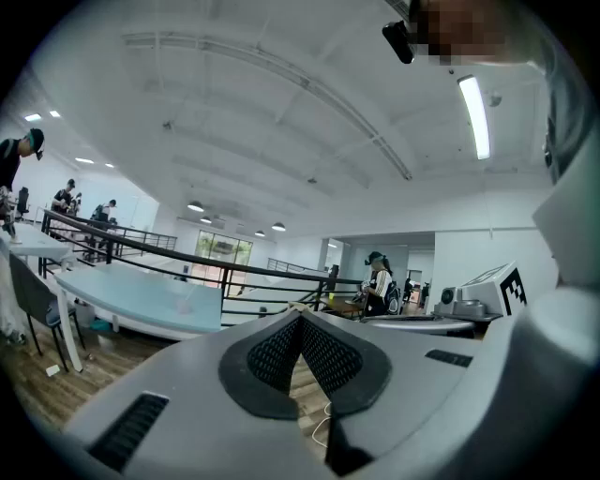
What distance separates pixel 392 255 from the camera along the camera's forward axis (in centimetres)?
458.5

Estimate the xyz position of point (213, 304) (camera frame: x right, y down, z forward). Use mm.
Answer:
(-676, 503, 963)

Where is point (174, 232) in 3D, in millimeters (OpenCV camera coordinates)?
(-6495, -447, 6007)

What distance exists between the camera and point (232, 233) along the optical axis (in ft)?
23.426

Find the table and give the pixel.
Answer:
(132, 292)

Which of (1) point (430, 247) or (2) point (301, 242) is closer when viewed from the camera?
(1) point (430, 247)

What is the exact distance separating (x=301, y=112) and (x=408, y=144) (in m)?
2.047

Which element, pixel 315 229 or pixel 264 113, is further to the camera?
pixel 315 229

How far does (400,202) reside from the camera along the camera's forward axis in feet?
9.494

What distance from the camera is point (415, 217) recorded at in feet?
8.340

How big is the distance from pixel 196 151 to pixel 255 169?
2010mm

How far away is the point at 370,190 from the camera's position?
145.33 inches

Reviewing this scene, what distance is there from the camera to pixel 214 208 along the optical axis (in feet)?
22.411

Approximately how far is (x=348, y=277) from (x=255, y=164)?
5719mm

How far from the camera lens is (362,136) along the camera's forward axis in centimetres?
227.9

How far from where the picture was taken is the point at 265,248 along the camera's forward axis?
7.503 meters

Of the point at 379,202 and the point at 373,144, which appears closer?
the point at 373,144

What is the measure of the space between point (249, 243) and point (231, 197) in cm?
263.3
